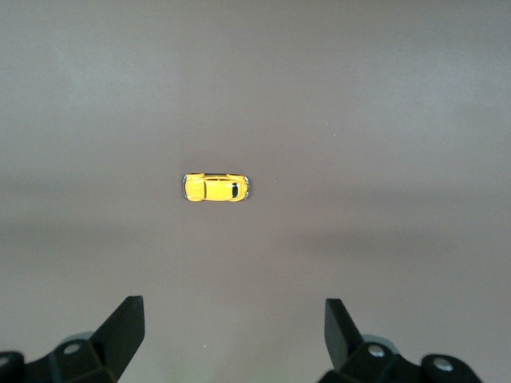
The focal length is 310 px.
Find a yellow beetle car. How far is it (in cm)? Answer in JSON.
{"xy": [201, 187], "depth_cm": 51.2}
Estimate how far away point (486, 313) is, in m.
0.60
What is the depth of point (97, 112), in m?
0.51
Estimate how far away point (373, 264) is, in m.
0.57
